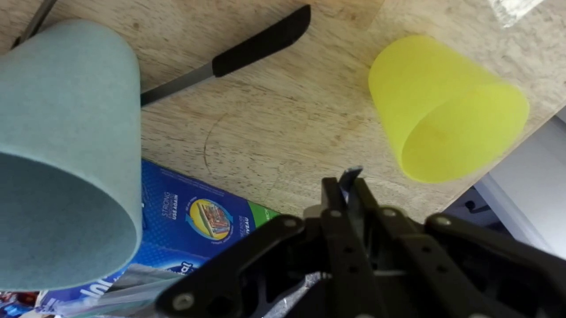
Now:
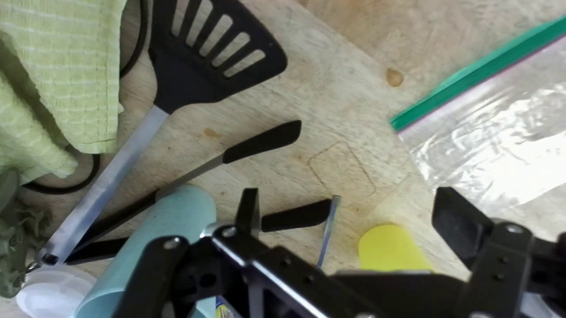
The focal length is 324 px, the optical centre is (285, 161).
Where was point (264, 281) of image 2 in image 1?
on the gripper
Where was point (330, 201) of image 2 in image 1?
[309, 10]
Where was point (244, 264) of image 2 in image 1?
on the gripper
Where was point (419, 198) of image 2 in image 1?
out of view
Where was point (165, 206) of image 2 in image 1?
[23, 43]
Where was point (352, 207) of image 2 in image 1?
[345, 14]
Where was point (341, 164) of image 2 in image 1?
out of view
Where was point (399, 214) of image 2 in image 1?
[418, 13]
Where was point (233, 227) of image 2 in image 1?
on the gripper
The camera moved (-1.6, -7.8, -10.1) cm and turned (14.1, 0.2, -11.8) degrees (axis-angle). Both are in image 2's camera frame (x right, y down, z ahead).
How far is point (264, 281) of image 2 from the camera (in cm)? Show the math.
In image 1: it moves with the camera, so can't triangulate
Depth: about 9.0 cm
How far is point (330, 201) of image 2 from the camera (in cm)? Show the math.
In image 1: (309, 10)
Lens distortion: small
Without the rotation = (309, 10) rotated by (-14.1, -0.2, 11.8) degrees = (326, 105)
Disparity in y = 105 - 201 = -96 px
Pixels from centre = 105 - 161 = -56 px
Depth = (focal length * move down - pixels from centre * move ahead) / disparity = (324 * (-7.8) - (-56) * (-10.1)) / (-96) = (-2527.2 - 565.6) / (-96) = -3092.8 / (-96) = 32.2 cm
